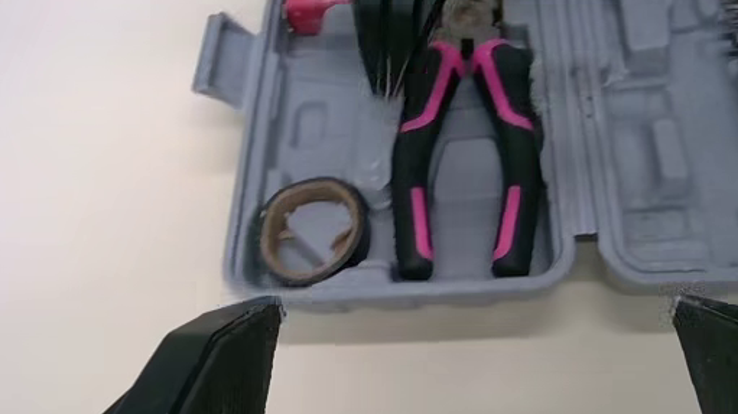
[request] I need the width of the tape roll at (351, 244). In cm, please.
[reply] 4.1cm
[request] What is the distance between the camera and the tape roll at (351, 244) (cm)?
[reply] 20.0cm
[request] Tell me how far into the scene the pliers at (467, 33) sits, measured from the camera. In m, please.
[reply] 0.228m
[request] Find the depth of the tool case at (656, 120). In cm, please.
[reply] 20.9cm
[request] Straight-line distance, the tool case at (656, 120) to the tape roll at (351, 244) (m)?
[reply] 0.120m
